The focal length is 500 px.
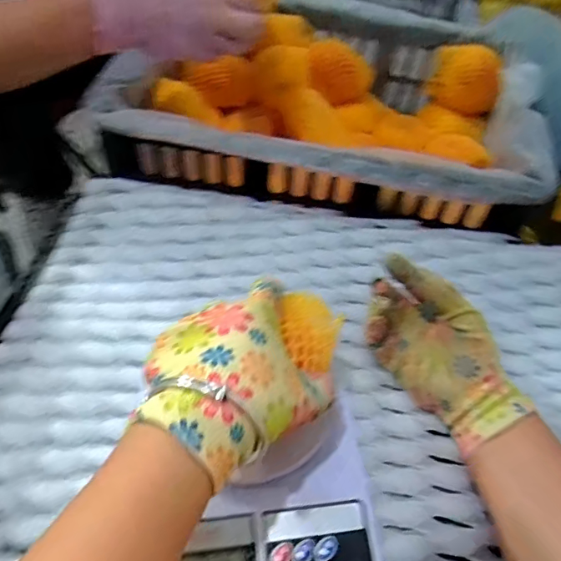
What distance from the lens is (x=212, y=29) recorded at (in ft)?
1.70

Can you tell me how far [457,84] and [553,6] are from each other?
395 mm

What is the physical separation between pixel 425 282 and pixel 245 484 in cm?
20.7

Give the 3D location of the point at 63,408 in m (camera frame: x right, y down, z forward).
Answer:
(-0.165, 0.098, 0.383)

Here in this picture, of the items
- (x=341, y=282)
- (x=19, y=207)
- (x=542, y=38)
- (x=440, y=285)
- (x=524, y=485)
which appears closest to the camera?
(x=524, y=485)

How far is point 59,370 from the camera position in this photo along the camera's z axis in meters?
0.40

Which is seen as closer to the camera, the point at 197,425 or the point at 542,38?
the point at 197,425

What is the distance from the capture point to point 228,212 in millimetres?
521

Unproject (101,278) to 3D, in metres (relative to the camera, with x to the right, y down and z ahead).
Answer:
(-0.167, -0.002, 0.468)

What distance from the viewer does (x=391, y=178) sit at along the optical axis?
0.54 metres

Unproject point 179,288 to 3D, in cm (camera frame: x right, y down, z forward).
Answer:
(-9.6, 0.7, 47.3)

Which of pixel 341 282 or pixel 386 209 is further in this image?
pixel 386 209

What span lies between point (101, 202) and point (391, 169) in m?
0.31

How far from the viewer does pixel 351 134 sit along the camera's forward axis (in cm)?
78.4

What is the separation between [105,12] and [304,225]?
0.28 meters

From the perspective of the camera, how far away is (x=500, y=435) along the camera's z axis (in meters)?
0.36

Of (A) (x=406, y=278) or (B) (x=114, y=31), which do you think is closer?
(A) (x=406, y=278)

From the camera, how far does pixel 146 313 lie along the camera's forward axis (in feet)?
1.48

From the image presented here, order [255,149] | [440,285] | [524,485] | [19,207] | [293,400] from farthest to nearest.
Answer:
[19,207]
[255,149]
[440,285]
[524,485]
[293,400]

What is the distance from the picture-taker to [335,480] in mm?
352

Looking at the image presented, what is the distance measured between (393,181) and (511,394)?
26.0 centimetres

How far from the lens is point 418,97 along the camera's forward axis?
35.43 inches

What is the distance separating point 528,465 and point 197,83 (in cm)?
67.9
